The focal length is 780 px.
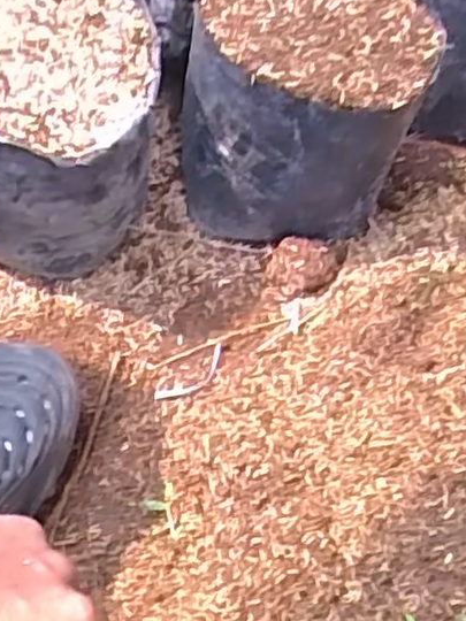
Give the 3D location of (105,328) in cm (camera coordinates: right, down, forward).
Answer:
(-9.7, 1.4, 58.8)

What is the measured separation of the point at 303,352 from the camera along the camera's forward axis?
1.830 ft

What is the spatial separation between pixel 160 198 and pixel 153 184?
0.075 feet

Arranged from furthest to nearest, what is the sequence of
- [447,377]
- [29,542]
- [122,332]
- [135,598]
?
[122,332], [447,377], [135,598], [29,542]

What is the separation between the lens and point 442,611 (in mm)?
483

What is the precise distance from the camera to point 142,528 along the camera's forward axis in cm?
49.7

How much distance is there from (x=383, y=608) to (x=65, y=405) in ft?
0.783

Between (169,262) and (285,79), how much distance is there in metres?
0.175

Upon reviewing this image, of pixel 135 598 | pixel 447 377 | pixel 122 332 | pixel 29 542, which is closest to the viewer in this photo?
pixel 29 542

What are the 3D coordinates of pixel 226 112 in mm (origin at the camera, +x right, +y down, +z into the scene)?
(-5, -134, 546)

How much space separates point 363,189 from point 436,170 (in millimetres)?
137

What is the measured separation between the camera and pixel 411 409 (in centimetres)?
50.2

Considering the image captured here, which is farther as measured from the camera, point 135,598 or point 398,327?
point 398,327

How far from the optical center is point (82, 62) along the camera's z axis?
1.716 feet

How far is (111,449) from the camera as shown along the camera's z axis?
21.02 inches

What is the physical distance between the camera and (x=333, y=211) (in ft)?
1.961

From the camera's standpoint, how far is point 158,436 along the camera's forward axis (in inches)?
21.29

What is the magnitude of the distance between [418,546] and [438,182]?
34.1 cm

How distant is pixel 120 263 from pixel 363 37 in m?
0.240

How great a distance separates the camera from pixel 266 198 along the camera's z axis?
58.5cm

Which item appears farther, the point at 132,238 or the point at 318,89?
the point at 132,238

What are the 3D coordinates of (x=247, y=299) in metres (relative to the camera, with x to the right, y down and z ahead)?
(0.011, -0.008, 0.618)

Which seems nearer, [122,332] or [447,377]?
[447,377]
